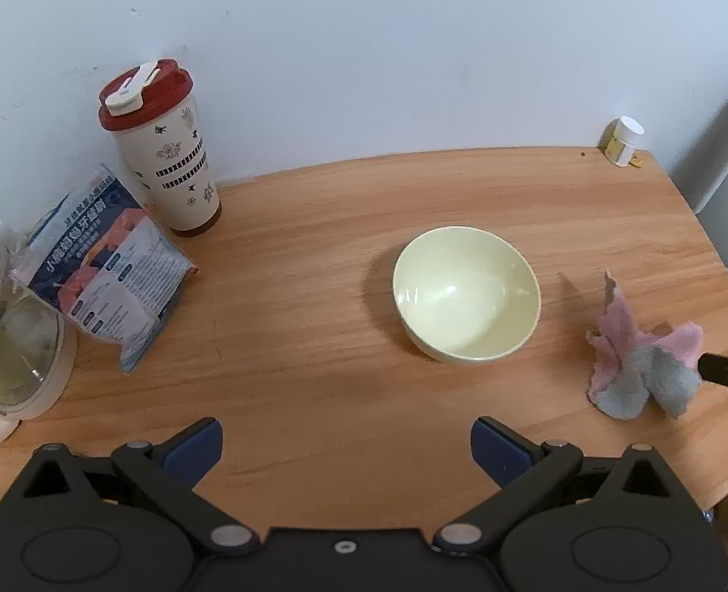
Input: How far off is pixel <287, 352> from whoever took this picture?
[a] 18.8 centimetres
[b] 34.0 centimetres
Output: [b] 34.0 centimetres
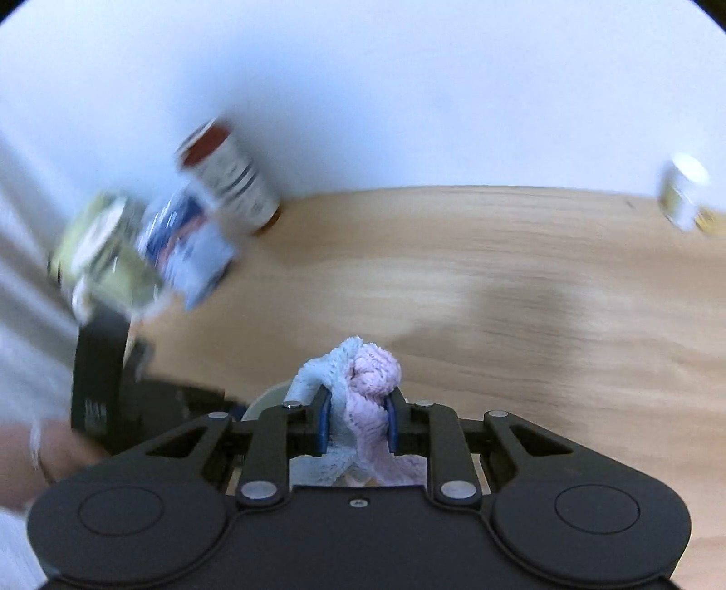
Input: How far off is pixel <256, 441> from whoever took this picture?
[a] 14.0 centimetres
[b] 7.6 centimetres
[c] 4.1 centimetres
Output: [b] 7.6 centimetres
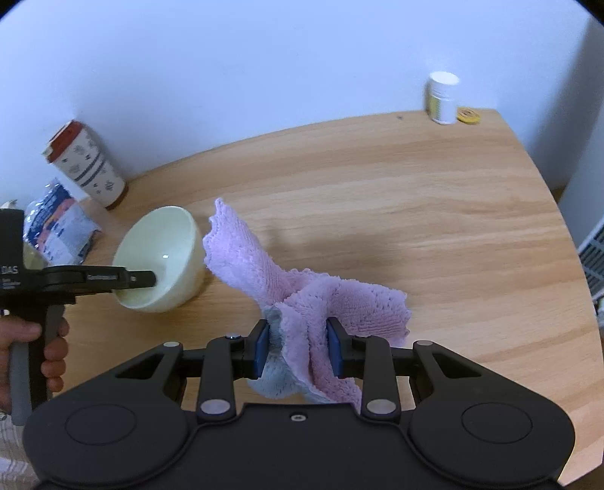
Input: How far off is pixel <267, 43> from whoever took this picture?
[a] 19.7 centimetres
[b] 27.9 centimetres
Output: [b] 27.9 centimetres
